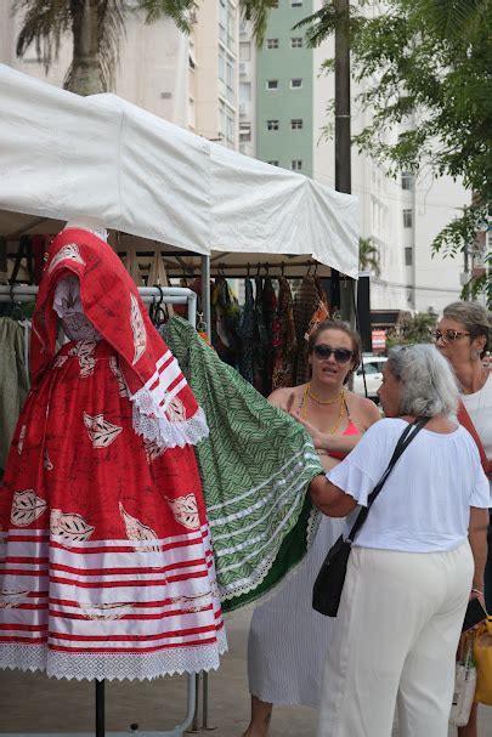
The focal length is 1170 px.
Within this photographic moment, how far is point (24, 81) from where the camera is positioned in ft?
12.8

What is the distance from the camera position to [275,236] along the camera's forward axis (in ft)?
19.6

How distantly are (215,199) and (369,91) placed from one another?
41.1ft

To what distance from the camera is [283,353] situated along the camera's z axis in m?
7.36

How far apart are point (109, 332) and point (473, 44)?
12.0m

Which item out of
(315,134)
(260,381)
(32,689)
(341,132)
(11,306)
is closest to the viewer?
(11,306)

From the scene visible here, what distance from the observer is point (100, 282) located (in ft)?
11.9

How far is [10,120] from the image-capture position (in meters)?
3.85

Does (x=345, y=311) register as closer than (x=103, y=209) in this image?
No

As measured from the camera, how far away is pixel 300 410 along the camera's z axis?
16.3 ft

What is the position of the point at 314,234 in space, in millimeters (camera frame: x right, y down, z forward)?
(379, -744, 6543)

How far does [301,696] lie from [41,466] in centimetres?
177

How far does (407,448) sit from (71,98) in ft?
5.49

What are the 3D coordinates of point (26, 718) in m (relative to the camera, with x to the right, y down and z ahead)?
(-1.00, 1.59, 5.33)

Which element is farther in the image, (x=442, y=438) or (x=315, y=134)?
(x=315, y=134)

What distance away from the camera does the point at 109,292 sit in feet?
11.9

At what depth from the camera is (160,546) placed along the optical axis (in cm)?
367

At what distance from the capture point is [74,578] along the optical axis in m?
3.57

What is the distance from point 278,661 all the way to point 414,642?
3.75ft

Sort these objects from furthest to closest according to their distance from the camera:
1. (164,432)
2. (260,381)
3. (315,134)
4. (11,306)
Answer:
(315,134), (260,381), (11,306), (164,432)

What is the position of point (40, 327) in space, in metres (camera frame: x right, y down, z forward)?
(-0.67, -0.13, 3.81)

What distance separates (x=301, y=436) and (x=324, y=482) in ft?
0.84

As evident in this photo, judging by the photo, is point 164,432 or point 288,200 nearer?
point 164,432
